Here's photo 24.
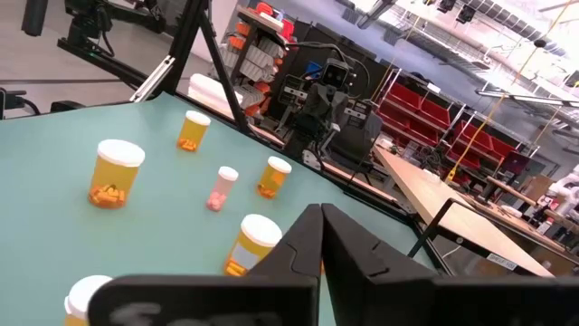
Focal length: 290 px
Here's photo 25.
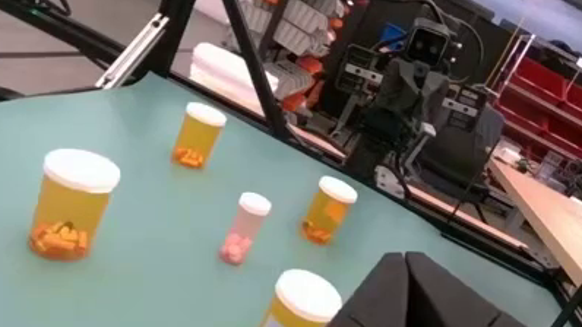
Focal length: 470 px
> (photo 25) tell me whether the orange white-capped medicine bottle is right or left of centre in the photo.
left
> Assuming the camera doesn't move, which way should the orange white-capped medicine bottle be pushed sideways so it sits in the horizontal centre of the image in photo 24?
right
